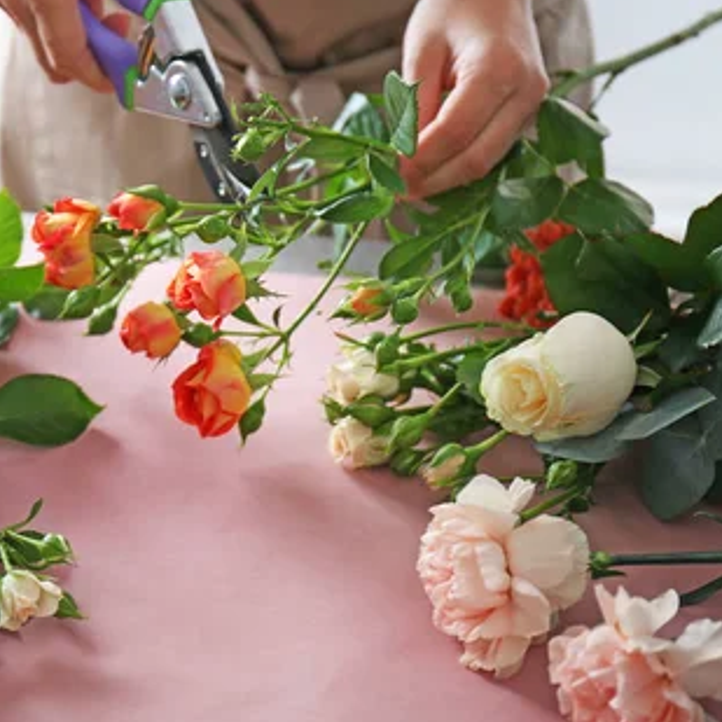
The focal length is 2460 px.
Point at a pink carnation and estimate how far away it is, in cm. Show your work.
Position in the image: (498, 573)
Edge pixels: (498, 482), (501, 678)
Span in the image = √((501 - 498)² + (678 - 482)²) = 196 px
Real span ≈ 8.1 cm
Depth = focal length · real span / span in the image = 2460 · 8.1 / 196 = 101.7 cm
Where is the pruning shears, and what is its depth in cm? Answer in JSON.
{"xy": [167, 61], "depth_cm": 119.6}
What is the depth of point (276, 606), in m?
1.06
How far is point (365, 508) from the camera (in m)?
1.12
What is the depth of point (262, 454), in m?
1.15
